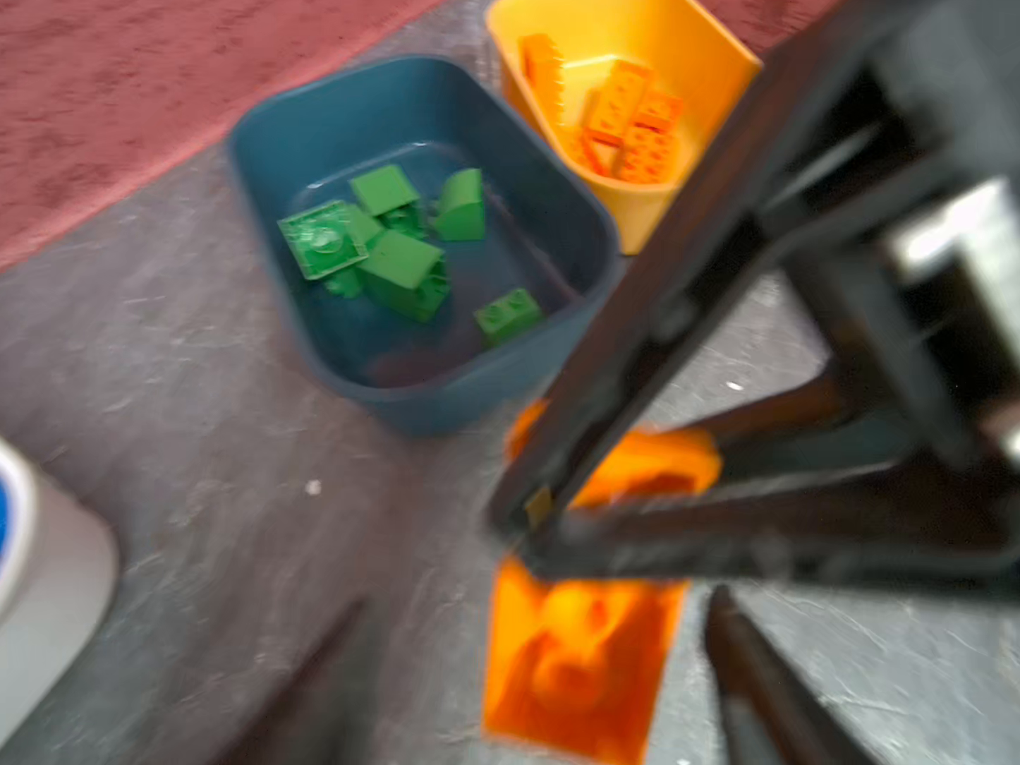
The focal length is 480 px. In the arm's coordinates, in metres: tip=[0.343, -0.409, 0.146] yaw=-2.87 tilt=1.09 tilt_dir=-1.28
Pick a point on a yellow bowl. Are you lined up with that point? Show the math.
Yellow bowl: pixel (675, 20)
Going straight down, the gripper lands at: (538, 619)
Error right in the picture ≈ 0.112 m
Error up in the picture ≈ 0.419 m
Picture right, in the arm's axes = (cos(yaw), sin(yaw)) = (cos(-2.87), sin(-2.87)) = (-0.963, -0.268)
Picture up, in the arm's axes = (-sin(yaw), cos(yaw)) = (0.268, -0.963)
Move = error right * picture right + error up * picture up = 0.112 * (-0.963, -0.268) + 0.419 * (0.268, -0.963) = (0.004, -0.434) m
Goal = tip + move = (0.343, -0.409) + (0.004, -0.434) = (0.347, -0.843) m
Length of the move = sqrt(0.004^2 + (-0.434)^2) = 0.434 m
Lined up (within 0.02 m)? 0.434 >= 0.02, so no
